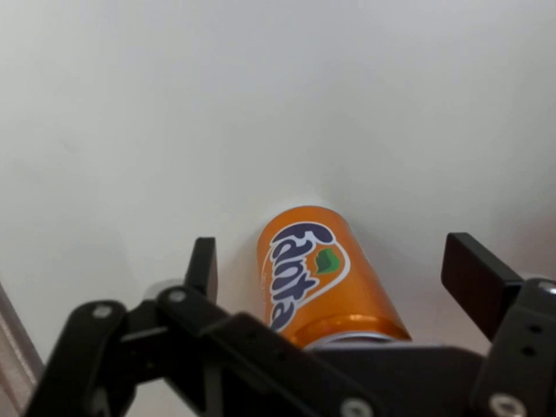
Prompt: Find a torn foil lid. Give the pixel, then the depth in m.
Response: I can't find the torn foil lid in this picture.

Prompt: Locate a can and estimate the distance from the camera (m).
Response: x=318, y=273, 0.18 metres

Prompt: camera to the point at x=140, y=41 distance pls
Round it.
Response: 0.19 metres.

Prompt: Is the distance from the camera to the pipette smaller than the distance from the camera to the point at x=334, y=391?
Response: This image doesn't seem to have a pipette in it.

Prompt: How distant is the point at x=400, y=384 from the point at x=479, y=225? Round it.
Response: 0.20 metres.

